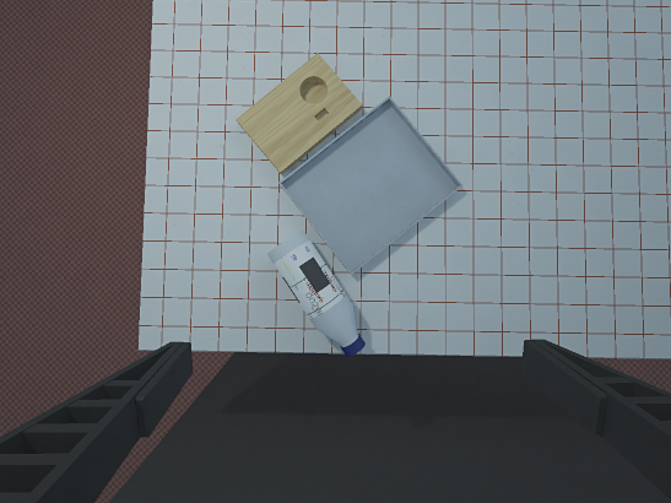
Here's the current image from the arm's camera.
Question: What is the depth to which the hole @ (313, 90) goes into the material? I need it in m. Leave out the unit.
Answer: 0.014

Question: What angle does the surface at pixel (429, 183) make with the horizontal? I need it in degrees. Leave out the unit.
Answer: 0

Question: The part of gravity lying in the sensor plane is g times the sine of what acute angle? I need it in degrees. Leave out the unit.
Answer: 3

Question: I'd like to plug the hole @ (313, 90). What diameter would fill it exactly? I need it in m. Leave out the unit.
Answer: 0.039

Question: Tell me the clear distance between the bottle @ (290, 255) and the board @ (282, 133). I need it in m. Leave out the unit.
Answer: 0.087

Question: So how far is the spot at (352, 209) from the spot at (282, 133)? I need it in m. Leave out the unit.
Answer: 0.142

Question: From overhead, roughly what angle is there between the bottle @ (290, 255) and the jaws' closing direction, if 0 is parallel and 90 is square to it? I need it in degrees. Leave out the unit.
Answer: 57

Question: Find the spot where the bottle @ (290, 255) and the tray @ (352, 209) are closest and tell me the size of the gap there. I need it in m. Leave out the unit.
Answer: 0.016

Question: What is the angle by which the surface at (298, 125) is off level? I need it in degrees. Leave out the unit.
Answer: 0

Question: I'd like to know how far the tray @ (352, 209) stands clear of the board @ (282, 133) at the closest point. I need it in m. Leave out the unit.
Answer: 0.009

